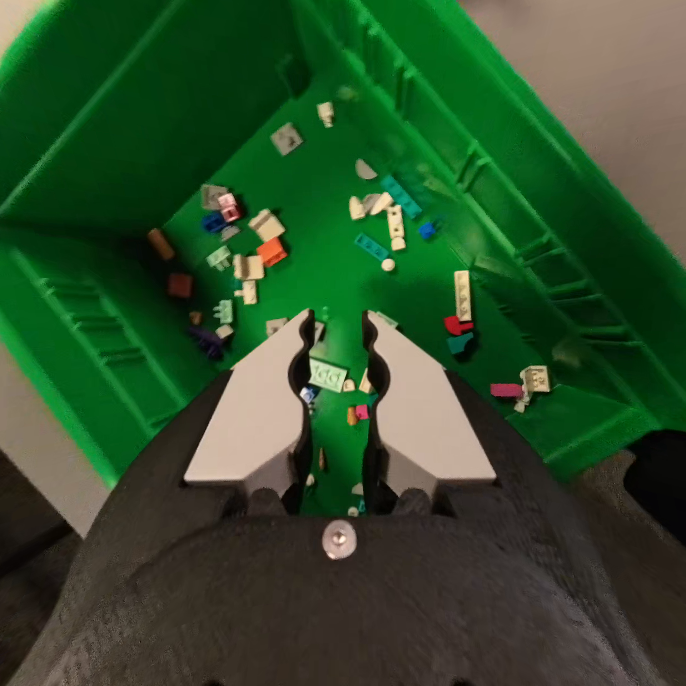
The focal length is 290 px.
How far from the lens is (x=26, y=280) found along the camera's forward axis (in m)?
0.14

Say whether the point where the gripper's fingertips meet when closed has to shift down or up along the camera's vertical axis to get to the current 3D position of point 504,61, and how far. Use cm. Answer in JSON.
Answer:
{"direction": "up", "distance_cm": 7.2}

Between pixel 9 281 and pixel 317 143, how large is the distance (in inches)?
7.35

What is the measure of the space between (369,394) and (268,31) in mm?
220

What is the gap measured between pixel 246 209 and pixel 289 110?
0.07m

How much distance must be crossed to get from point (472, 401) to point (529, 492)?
2.7cm

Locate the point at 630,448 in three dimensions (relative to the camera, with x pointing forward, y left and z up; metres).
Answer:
(0.281, -0.280, -0.103)

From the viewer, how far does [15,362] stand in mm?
248

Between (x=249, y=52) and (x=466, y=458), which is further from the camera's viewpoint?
(x=249, y=52)

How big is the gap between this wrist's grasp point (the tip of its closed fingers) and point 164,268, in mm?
158

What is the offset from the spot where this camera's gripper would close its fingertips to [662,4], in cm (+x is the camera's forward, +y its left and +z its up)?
(1.2, -18.2, 17.8)

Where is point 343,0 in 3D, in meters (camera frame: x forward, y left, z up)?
(0.121, 0.000, 0.144)

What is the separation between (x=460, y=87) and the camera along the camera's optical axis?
0.10m

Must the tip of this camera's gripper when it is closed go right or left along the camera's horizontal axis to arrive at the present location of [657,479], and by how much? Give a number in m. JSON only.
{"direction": "right", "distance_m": 0.289}

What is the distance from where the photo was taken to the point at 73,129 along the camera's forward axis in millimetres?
140

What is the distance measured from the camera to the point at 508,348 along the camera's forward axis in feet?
0.62

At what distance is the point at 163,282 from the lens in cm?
22.1

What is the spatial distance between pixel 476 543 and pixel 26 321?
193mm

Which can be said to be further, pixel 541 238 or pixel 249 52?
pixel 249 52

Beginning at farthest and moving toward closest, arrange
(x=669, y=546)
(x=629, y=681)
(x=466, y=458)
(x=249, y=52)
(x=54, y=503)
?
(x=669, y=546) > (x=54, y=503) > (x=249, y=52) > (x=466, y=458) > (x=629, y=681)

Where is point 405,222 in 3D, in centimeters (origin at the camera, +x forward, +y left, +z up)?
(19.2, -4.2, 8.0)

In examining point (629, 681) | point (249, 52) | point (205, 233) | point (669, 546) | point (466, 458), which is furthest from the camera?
point (669, 546)

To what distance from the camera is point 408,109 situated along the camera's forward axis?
0.13 m

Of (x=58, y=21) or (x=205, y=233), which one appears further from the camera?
(x=205, y=233)

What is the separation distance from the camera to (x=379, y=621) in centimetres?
4.1

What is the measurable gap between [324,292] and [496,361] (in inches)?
4.91

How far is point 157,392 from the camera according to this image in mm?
164
